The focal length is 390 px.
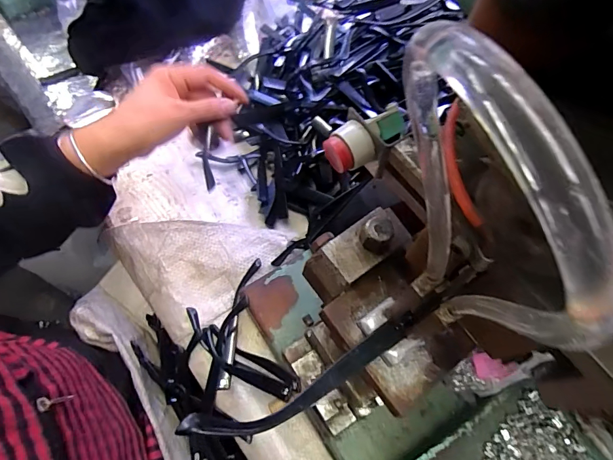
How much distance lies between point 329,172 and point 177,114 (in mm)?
185

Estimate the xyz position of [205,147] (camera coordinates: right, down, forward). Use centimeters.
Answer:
(-11.6, -9.5, 44.8)

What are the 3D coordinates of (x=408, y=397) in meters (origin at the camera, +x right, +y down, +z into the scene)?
(0.063, 0.102, 0.239)

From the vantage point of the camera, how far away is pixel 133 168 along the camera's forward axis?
53.6cm

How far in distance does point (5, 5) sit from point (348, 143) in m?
0.697

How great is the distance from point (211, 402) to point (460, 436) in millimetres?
244

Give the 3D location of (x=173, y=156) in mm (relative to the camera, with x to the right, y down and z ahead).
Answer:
(-186, -103, 550)

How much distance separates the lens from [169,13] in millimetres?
538

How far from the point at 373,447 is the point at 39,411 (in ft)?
0.890

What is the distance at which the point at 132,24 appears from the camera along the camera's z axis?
53.7 cm

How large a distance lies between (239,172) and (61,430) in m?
0.366

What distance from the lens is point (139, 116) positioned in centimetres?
38.6

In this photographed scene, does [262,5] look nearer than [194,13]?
No

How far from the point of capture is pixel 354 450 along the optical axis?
0.357 m

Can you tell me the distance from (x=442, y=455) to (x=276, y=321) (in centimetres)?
19.0

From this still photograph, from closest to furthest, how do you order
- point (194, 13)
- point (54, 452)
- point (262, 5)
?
point (54, 452) → point (194, 13) → point (262, 5)

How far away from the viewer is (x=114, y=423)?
333 mm

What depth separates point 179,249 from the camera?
1.488 feet

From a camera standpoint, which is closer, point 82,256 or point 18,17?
point 18,17

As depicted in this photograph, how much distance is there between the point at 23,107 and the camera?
23.04 inches

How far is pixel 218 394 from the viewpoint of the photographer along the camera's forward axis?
1.356 ft

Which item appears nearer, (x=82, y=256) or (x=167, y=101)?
(x=167, y=101)

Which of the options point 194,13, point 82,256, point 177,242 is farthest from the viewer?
point 82,256
